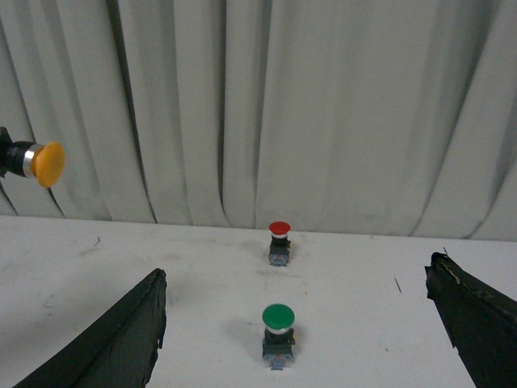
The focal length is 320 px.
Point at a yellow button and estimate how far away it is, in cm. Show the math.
Position in the image: (47, 165)
Edges: (34, 174), (64, 156)
Apparent size = √((64 − 34)² + (174 − 156)²) = 35 px
Real size ≈ 2.9 cm
Depth = focal length × real size / apparent size = 320 × 2.9 / 35 = 26.5 cm
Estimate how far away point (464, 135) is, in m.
0.543
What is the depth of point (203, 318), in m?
0.470
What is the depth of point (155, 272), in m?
0.094
